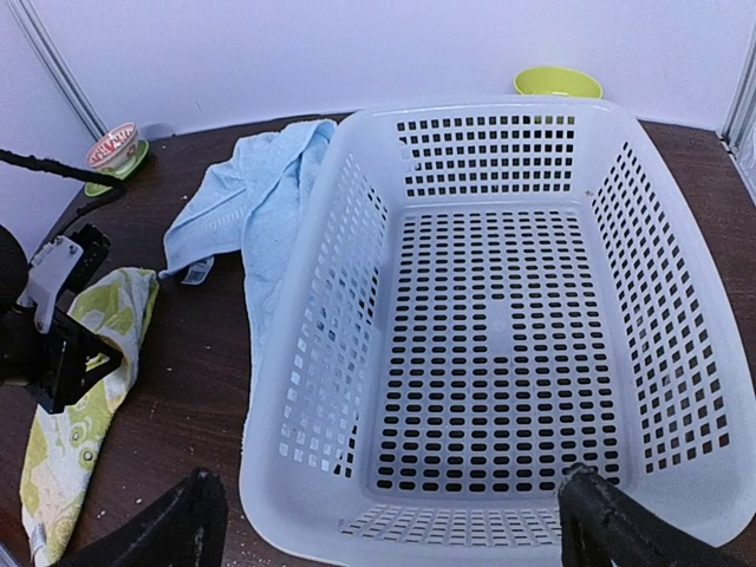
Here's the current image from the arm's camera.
(1) Relative to the gripper, is the light-blue towel at 248,206 positioned on the left or the right in this image?
Solution: Left.
(2) Does 750 mm of forward motion overshoot the light-blue towel at 248,206, in terms of where the gripper's fingertips end up?
Solution: Yep.
(3) If the gripper were moved to the right, would it end up farther from the yellow-green towel at 113,307?
Solution: Yep.
(4) In what sideways direction, relative to this photo, does the white tag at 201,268 have to be moved to line up with the gripper?
Solution: Right.
(5) Using the light-blue towel at 248,206 as the anchor, which vertical direction in the image is the yellow-green towel at 113,307? Answer up or down.
Solution: Down.
(6) Does moving the gripper forward 700 mm result in the fingertips passing the white tag?
Solution: Yep.
